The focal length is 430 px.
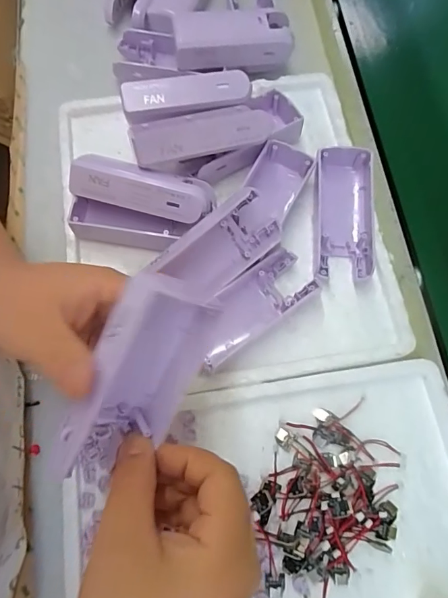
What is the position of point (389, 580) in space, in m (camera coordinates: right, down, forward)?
(0.106, 0.180, 0.277)

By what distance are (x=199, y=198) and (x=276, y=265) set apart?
79mm

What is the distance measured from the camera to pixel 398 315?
331 mm

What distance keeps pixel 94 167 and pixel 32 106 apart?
0.738 ft

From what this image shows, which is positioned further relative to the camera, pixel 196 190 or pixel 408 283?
pixel 408 283

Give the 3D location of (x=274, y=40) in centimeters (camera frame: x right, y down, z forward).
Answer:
(4.5, -23.1, 38.5)

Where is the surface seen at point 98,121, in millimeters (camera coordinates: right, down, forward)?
(-117, -164, 401)

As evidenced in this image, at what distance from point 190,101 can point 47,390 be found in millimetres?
259

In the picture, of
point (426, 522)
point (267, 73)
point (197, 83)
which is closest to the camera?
point (426, 522)

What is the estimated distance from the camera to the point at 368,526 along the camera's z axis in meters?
0.277

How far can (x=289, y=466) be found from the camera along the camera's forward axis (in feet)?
0.978

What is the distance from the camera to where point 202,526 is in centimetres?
18.4

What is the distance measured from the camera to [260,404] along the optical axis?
1.024ft

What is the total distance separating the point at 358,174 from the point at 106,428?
283mm

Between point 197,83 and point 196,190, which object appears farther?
point 197,83

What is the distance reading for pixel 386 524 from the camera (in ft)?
0.933

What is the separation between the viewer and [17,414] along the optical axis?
0.984ft

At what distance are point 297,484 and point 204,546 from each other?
5.02 inches

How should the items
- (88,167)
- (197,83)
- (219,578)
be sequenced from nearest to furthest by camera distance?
1. (219,578)
2. (88,167)
3. (197,83)

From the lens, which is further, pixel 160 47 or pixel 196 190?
pixel 160 47

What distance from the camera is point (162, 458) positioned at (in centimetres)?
21.4

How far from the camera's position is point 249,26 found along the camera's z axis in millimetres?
389

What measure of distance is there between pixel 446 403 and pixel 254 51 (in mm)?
337
